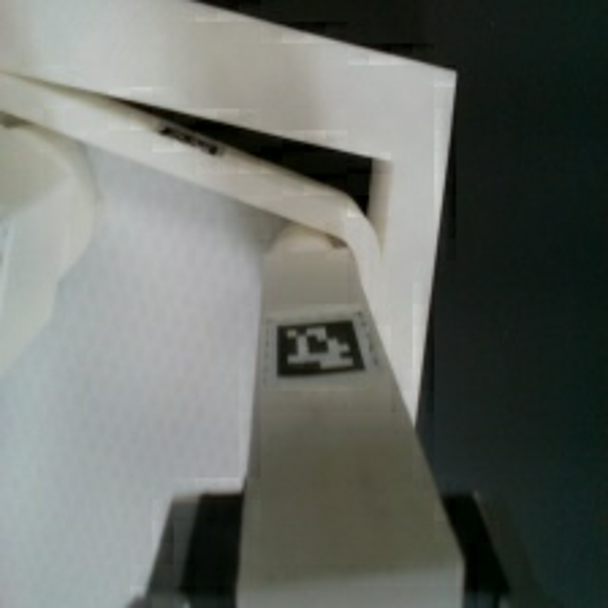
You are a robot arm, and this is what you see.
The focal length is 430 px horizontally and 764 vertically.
Measure pixel (343, 446) to pixel (362, 188), straight line.
(1) 0.113 m
(2) 0.062 m
(3) 0.207 m
(4) 0.034 m
Answer: 1
From the camera's point of view, is pixel (42, 346) or pixel (343, 446) farther away?
(1) pixel (42, 346)
(2) pixel (343, 446)
Answer: 1
For this image, determine the depth of pixel (362, 188).
(1) 0.180 m
(2) 0.395 m
Answer: 1
Which one is closer up, pixel (177, 264) or pixel (123, 74)?
(1) pixel (177, 264)
(2) pixel (123, 74)
Answer: 2
Could you estimate how far pixel (52, 465) is from the camera?
(1) 0.687 m
(2) 0.446 m
(3) 0.189 m
(4) 0.290 m
Answer: 3
what depth is pixel (77, 378) at
(1) 0.183 m
(2) 0.354 m
Answer: 1
